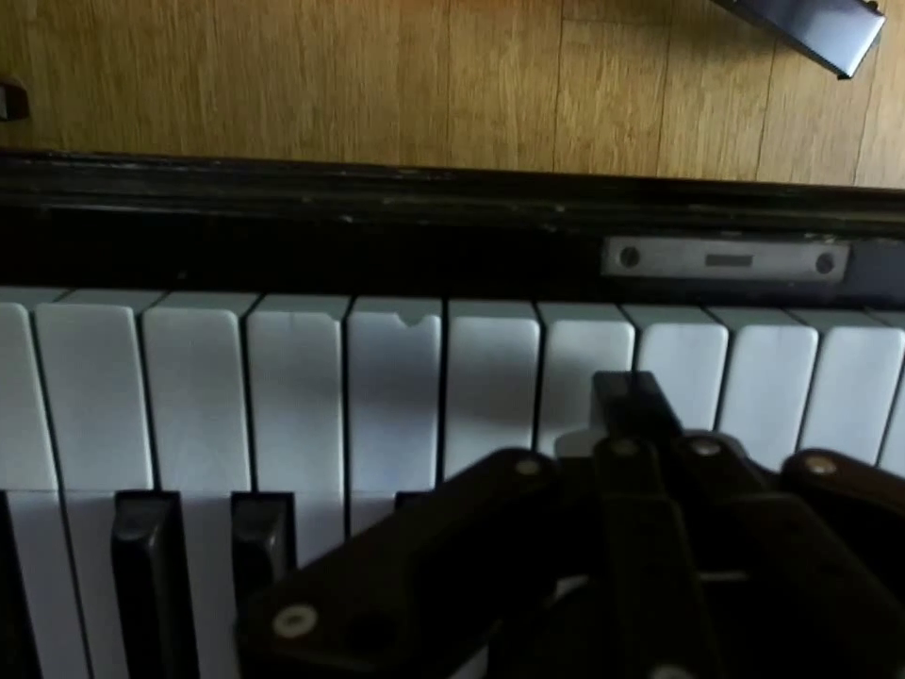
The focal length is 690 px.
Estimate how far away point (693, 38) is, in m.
0.863
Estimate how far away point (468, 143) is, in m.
0.880
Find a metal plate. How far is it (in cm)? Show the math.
Location: (726, 259)
Edge pixels: (604, 256), (847, 263)
Size in pixels = √((847 - 604)² + (263 - 256)²) = 243 px
Actual size ≈ 6.8 cm
Distance = focal length · actual size / size in pixels = 690 · 6.8 / 243 = 19.3 cm
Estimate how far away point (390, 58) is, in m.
0.840
